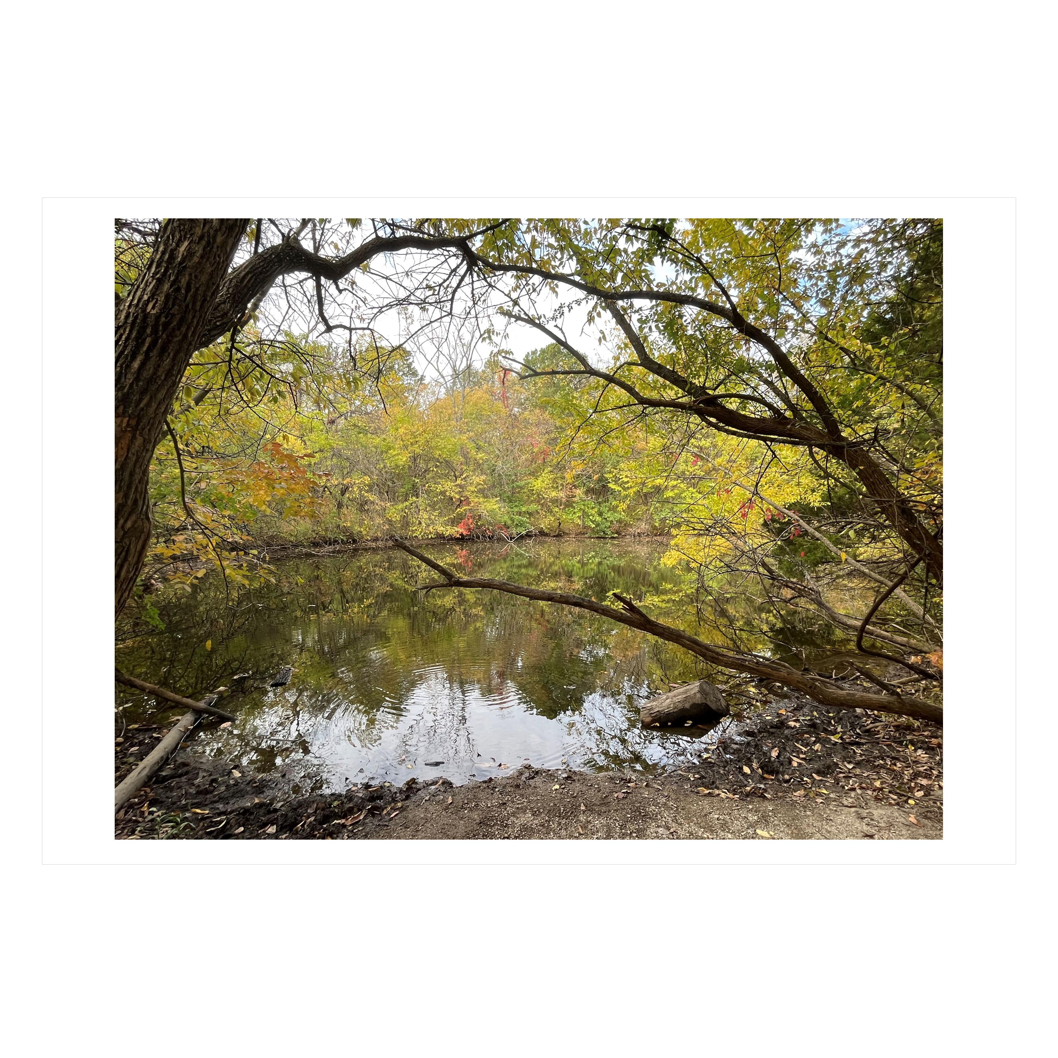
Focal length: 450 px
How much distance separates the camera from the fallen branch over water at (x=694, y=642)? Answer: About 3.13 m.
